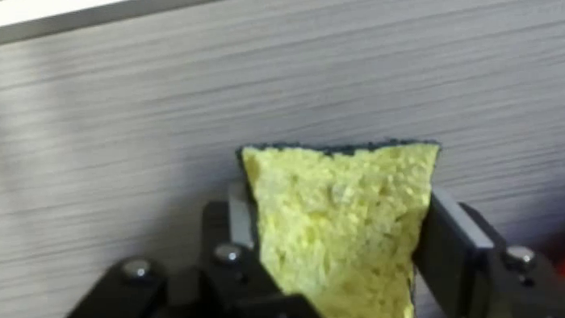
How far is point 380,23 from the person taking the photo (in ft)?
0.558

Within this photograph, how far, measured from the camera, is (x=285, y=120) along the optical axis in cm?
17.8

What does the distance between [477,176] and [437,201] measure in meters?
0.038

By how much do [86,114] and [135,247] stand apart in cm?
4.7

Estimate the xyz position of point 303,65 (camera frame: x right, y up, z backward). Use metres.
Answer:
(0.006, 0.027, -0.172)

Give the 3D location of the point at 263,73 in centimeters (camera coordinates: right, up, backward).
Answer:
(-0.6, 2.5, -17.1)

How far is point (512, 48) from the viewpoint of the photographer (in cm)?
17.7

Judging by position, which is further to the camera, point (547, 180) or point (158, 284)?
point (547, 180)

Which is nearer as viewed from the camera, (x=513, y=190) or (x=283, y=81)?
(x=283, y=81)

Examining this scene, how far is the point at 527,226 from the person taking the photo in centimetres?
20.1

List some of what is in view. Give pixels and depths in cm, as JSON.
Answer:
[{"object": "sponge", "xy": [342, 235], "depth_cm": 15.9}]

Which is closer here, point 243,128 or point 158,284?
point 158,284

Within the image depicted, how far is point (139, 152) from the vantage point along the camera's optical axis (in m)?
0.176

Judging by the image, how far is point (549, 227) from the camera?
0.662 feet

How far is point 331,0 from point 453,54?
0.128 ft

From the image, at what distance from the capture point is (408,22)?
6.73 inches

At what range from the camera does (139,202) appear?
0.182 metres

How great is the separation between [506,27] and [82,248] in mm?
144
